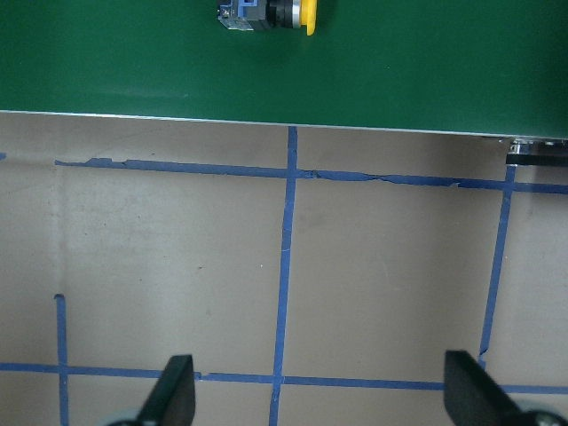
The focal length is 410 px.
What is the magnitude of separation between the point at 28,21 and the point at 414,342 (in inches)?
19.59

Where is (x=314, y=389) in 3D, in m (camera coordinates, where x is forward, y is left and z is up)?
(0.486, -0.034, -0.207)

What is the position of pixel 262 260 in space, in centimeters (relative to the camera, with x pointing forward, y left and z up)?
(45.8, 2.6, -5.3)

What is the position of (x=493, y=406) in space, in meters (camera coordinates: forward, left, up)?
(0.110, -0.055, -0.052)

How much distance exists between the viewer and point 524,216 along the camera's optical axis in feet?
1.492

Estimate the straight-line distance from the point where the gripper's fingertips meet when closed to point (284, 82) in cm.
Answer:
25.9

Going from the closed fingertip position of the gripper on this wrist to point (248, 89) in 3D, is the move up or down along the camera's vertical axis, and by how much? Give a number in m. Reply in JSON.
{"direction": "up", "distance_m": 0.164}

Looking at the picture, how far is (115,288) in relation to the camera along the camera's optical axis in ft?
1.513

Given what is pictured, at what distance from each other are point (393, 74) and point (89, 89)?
0.262 metres

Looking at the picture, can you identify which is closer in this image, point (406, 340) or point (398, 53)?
point (398, 53)

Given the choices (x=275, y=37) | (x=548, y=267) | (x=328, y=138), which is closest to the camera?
(x=275, y=37)

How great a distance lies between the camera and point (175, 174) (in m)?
0.441

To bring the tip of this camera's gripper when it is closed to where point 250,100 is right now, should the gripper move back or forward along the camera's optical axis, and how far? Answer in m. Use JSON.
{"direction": "forward", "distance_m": 0.197}

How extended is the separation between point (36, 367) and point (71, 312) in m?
0.082

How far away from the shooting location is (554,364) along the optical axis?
48.6cm

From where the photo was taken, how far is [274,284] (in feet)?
1.520

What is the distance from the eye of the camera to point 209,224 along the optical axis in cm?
45.1

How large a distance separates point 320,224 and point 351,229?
1.37 inches

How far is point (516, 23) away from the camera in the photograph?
35.2cm

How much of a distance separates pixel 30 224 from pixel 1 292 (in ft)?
0.290

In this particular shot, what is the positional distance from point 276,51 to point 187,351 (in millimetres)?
339

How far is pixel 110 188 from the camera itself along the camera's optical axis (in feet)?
1.451

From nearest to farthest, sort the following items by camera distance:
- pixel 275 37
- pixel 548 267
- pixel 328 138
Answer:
pixel 275 37 < pixel 328 138 < pixel 548 267

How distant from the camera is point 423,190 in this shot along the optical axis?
0.448 metres

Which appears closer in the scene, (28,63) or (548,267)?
(28,63)

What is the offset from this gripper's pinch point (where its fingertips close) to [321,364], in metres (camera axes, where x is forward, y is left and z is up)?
(0.320, -0.030, -0.118)
